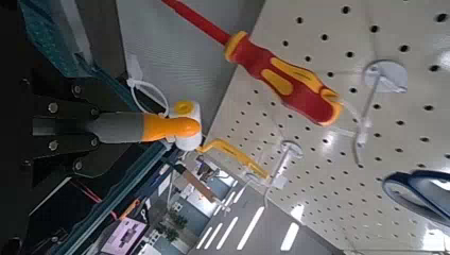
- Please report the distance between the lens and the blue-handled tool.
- Looks like 16.8 centimetres.
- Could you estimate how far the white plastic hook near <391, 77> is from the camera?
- Roughly 20.7 centimetres.
